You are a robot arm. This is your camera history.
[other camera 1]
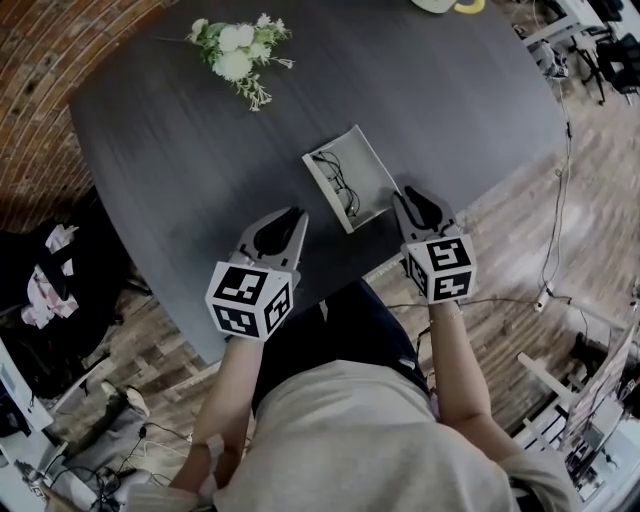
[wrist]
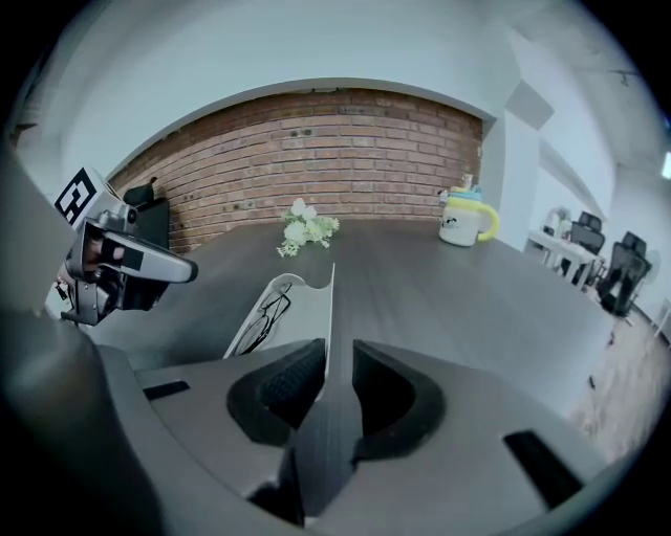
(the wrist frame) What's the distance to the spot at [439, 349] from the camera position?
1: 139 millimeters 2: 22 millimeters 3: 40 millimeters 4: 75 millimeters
1
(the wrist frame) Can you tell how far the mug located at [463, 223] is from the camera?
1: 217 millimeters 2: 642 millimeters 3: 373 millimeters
3
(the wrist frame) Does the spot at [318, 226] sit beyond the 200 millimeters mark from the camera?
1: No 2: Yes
2
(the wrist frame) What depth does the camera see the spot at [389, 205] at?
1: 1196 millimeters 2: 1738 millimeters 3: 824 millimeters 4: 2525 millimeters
3
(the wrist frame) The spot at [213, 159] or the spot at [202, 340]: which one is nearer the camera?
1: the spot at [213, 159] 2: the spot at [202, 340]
2
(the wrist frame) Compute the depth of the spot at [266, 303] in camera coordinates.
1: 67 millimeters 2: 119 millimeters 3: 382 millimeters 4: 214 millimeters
4
